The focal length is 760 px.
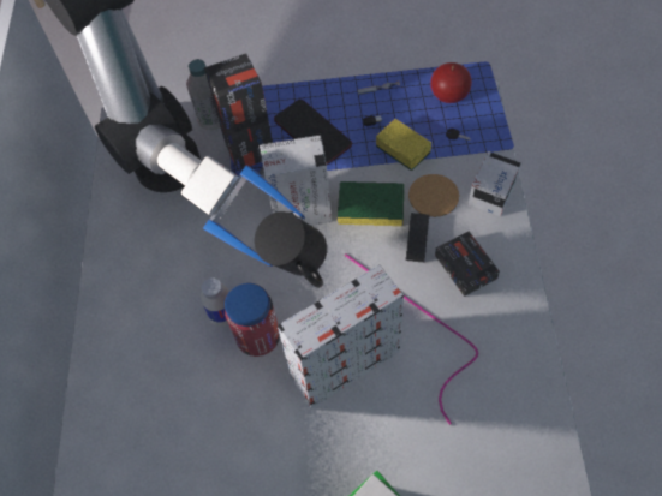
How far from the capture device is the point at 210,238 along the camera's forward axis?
1313mm

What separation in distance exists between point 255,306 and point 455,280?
0.341 meters

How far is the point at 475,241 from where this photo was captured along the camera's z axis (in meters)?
1.251

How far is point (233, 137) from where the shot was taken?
51.14 inches

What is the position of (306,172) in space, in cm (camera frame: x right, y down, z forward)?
(-3.7, -11.8, 117.9)

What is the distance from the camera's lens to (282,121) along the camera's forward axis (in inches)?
55.90

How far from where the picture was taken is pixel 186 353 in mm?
1209

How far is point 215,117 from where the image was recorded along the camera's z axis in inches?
55.30

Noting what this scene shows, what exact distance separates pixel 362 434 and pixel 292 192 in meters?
0.391

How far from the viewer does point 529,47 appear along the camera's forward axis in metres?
2.356

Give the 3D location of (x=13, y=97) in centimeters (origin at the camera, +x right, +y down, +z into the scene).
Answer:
(-48.3, -22.9, 116.9)

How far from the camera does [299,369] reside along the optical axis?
103.3 cm

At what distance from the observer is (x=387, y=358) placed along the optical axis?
1180mm

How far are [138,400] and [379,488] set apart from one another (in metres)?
0.405

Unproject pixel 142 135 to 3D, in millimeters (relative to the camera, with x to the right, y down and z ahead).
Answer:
(-286, -172, 1161)
